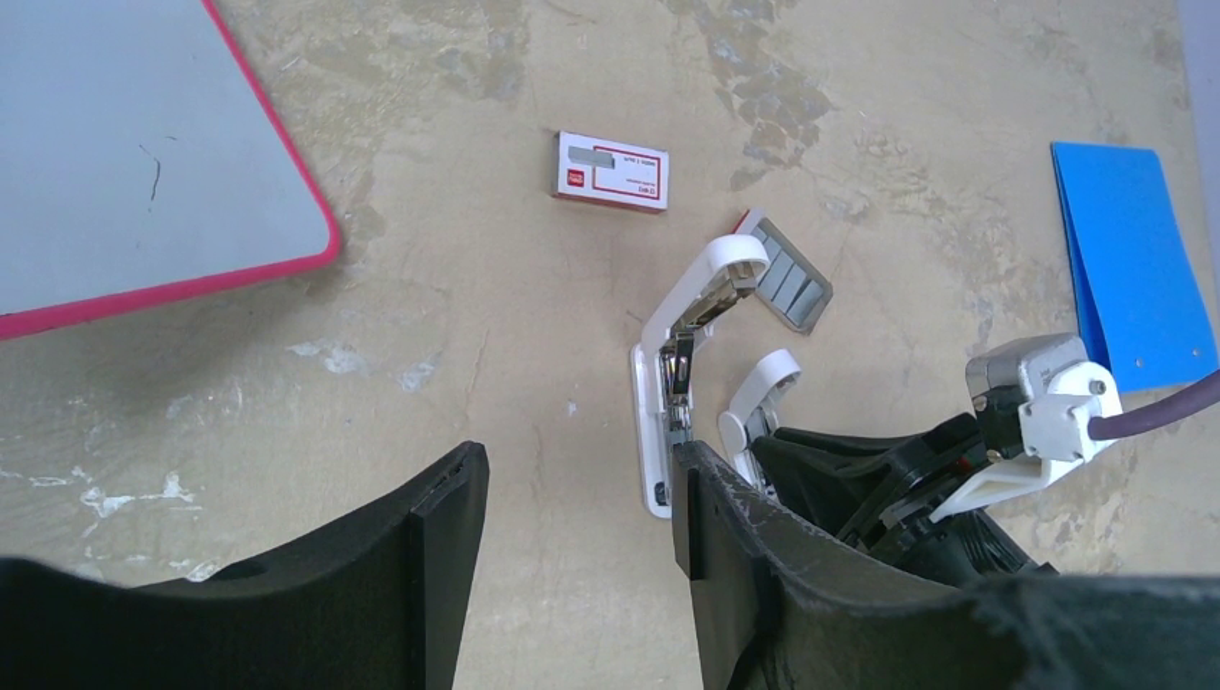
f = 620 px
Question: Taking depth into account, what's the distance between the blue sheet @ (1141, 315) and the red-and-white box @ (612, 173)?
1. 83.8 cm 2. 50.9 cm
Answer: 2

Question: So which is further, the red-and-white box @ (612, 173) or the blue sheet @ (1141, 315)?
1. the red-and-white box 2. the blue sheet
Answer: 2

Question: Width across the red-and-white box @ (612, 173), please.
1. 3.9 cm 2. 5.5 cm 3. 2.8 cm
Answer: 1

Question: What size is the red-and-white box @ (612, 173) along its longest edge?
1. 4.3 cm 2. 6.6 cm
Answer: 2

